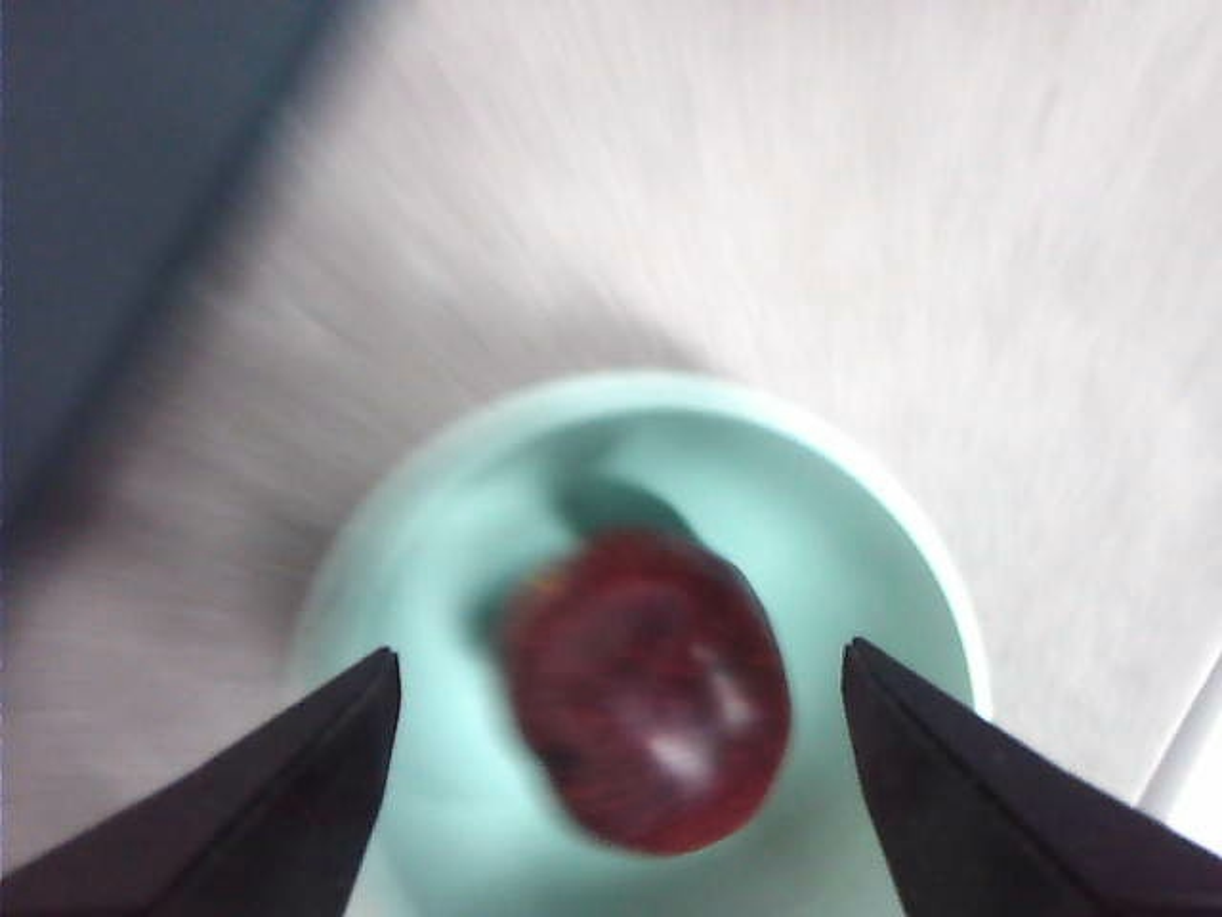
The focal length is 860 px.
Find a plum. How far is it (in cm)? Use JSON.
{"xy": [648, 690], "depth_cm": 14.6}
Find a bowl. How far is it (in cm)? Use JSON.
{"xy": [869, 518], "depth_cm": 15.9}
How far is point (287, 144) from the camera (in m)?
0.20
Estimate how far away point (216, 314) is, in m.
0.20
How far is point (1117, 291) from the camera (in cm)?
21.3
